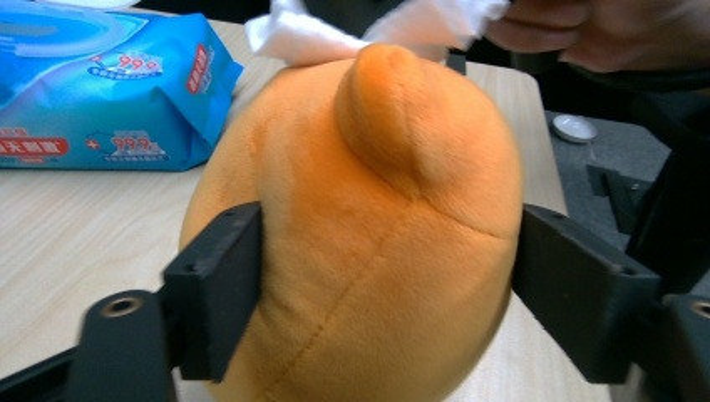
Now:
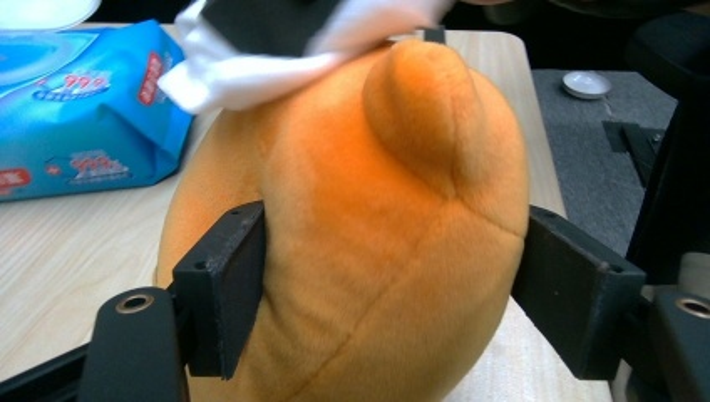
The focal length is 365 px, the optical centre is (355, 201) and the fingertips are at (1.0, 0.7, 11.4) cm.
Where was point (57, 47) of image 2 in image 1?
[109, 28]
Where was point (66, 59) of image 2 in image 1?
[118, 39]
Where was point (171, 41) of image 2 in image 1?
[215, 36]
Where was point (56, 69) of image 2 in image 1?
[109, 48]
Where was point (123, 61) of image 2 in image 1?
[173, 49]
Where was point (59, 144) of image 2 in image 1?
[104, 120]
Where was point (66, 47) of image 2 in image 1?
[117, 28]
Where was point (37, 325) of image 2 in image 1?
[68, 294]
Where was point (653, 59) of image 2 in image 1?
[657, 115]
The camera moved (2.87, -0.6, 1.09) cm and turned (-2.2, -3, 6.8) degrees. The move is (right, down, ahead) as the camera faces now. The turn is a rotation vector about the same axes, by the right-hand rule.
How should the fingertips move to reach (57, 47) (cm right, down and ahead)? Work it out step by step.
Same point in image 1: (109, 28)
Lens distortion: small
With the camera's turn undone = (109, 28) rotated by (2.2, 3, -6.8) degrees = (113, 46)
Parallax in x = 113 - 57 = 56 px
Pixels from centre = 113 - 355 = -242 px
Depth = (focal length * move right - pixels from centre * move ahead) / parallax = (365 * 2.87 - (-242) * 1.09) / 56 = (1047.55 - (-263.78)) / 56 = 1311.33 / 56 = 23.4 cm
Right of the camera ~ -19.3 cm
Down from the camera ~ -10.0 cm
From the fingertips = (right, down, depth) - fingertips = (-19.3, -10.0, 23.4) - (1.0, 0.7, 11.4) = (-20.3, -10.7, 12.0) cm
Would closing now pinch that exact spot? no
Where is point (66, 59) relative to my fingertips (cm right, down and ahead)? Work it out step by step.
Same point in image 1: (118, 39)
Lens distortion: small
With the camera's turn undone = (118, 39) rotated by (2.2, 3, -6.8) degrees = (123, 56)
Parallax in x = 123 - 66 = 57 px
Pixels from centre = 123 - 355 = -232 px
Depth = (focal length * move right - pixels from centre * move ahead) / parallax = (365 * 2.87 - (-232) * 1.09) / 57 = (1047.55 - (-252.88)) / 57 = 1300.43 / 57 = 22.8 cm
Right of the camera ~ -18.3 cm
Down from the camera ~ -9.0 cm
From the fingertips = (right, down, depth) - fingertips = (-18.3, -9.0, 22.8) - (1.0, 0.7, 11.4) = (-19.3, -9.7, 11.4) cm
Would closing now pinch that exact spot? no
